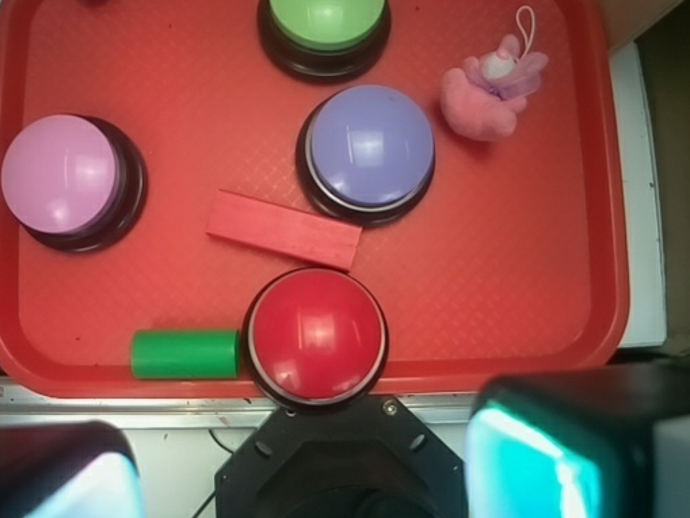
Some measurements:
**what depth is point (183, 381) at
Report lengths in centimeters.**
27.5 cm.

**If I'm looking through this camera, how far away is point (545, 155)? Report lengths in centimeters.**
32.2 cm.

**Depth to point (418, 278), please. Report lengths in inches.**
12.0 in.

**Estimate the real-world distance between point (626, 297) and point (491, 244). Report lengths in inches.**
3.7 in.

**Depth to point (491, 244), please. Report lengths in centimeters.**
31.1 cm.

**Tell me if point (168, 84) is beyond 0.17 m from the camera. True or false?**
True.

